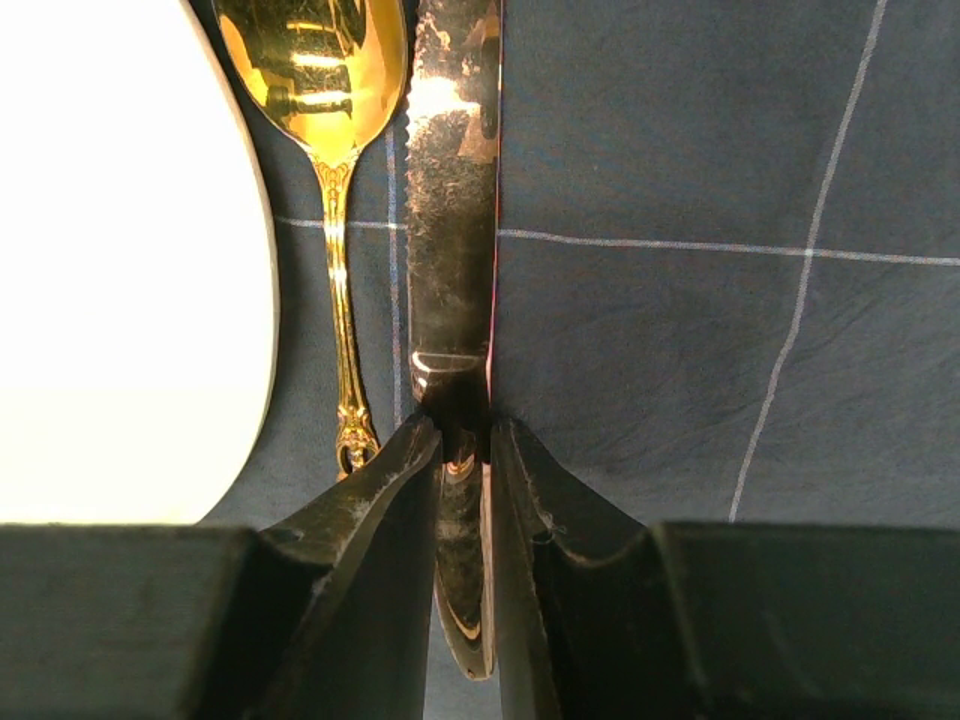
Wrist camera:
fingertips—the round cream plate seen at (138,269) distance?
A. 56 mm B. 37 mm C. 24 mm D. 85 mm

D

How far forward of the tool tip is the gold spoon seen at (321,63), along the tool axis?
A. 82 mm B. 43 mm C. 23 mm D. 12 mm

C

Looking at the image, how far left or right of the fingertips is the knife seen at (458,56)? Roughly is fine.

Left by 1 mm.

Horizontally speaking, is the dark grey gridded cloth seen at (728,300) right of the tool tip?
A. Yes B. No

A

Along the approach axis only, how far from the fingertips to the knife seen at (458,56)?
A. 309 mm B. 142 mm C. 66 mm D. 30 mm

D

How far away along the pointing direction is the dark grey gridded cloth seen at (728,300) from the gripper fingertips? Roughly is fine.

9 mm.

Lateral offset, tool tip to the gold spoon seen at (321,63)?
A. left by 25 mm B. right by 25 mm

A

